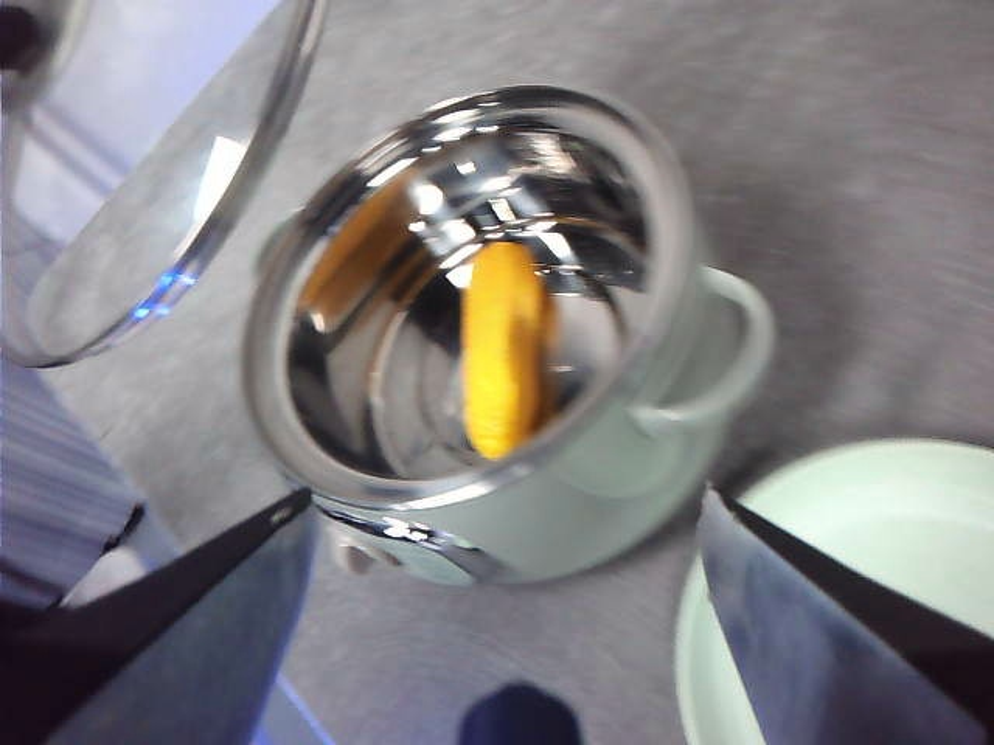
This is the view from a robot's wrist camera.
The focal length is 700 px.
Identify whether the end effector should move up or down in the wrist image to point at the plate near x=909, y=520. Return JSON.

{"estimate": "down"}

Which way is the plate near x=909, y=520 from the fingertips, left or right, and how far (metres)? Round it. Return JSON. Positive means right.

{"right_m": 0.18}

Approach-axis distance from fingertips to the steamer near x=513, y=467, please. (in metres) Round it. Return JSON.

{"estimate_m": 0.13}

What advance is still needed to bring the fingertips level with the plate near x=909, y=520 (metres)? Round it. Return JSON.

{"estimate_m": 0.16}

Say the depth of the corn near x=505, y=346. (in metres) Round it. Return JSON.

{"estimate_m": 0.36}

